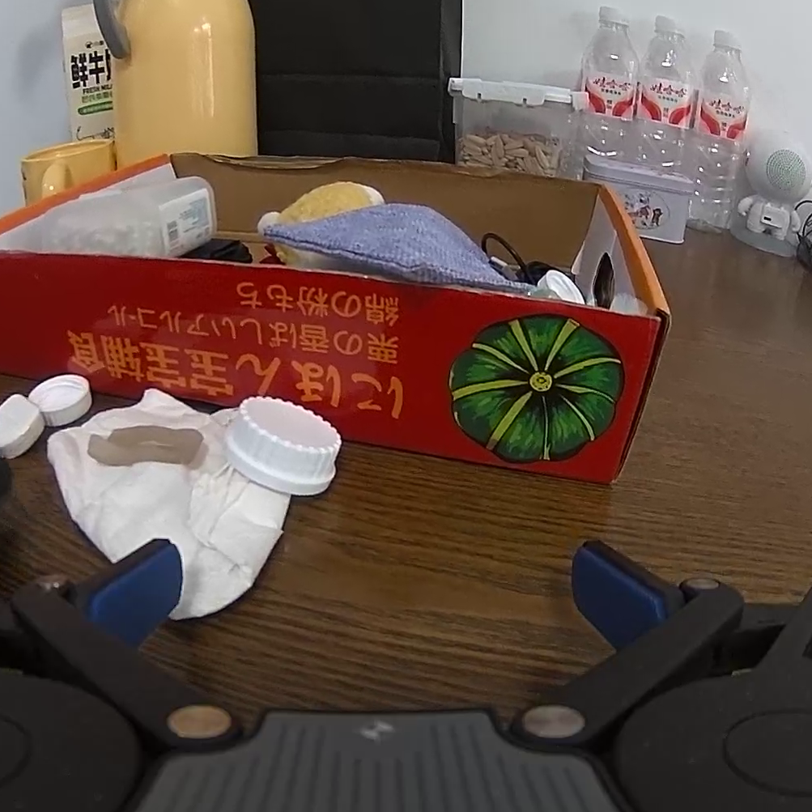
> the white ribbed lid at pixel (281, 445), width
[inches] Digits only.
1.5
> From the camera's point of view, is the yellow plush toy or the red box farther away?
yellow plush toy
